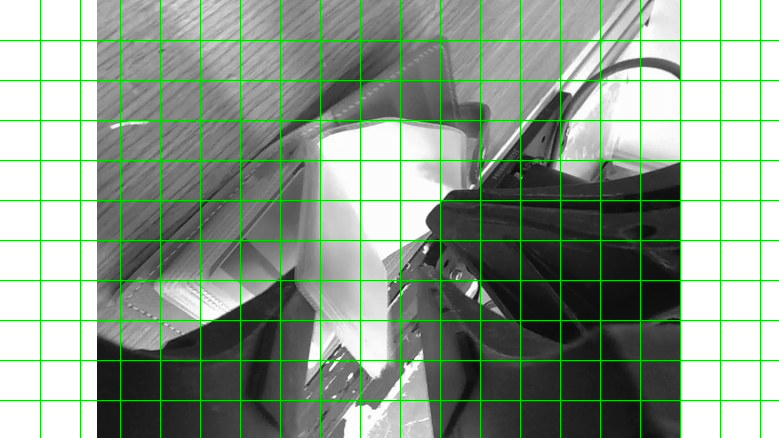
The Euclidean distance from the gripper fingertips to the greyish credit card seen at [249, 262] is forty-two millimetres.
